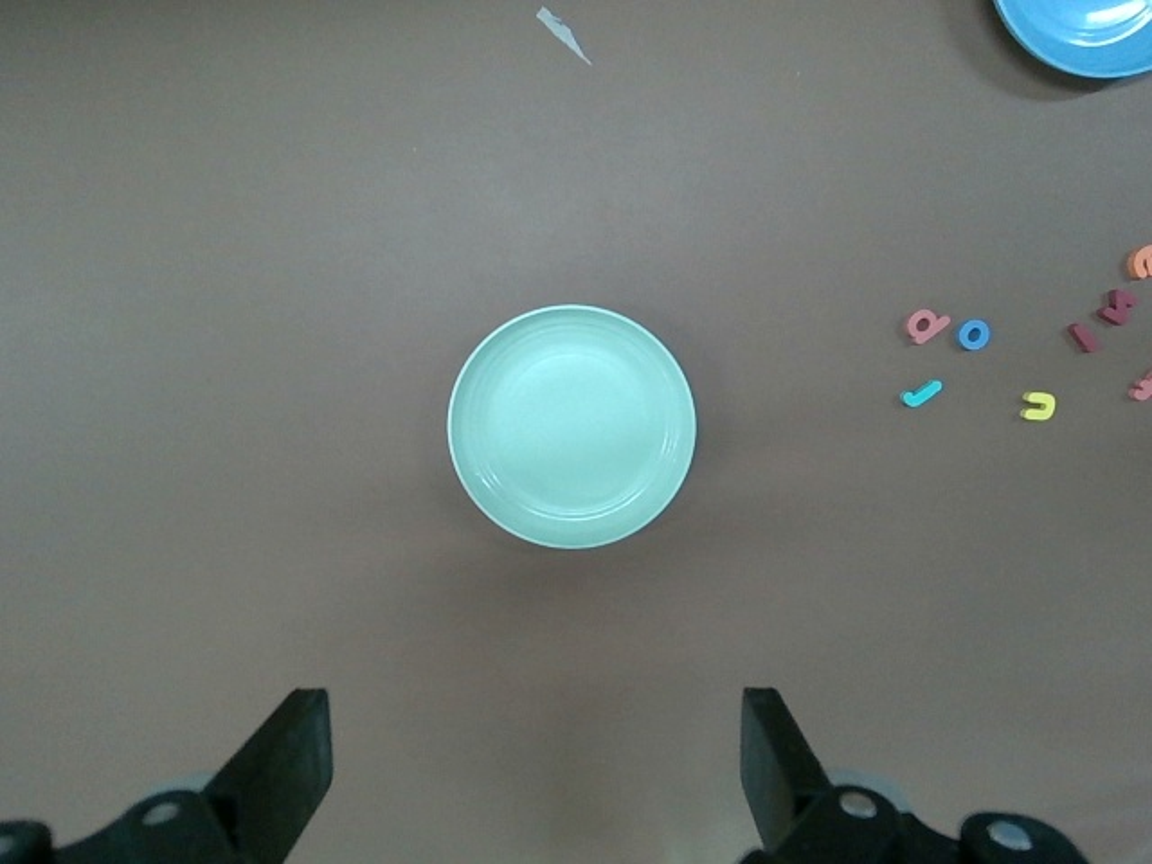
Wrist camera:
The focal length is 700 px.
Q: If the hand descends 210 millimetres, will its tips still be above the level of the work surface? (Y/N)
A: Y.
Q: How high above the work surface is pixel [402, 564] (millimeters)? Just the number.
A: 0
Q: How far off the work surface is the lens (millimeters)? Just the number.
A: 575
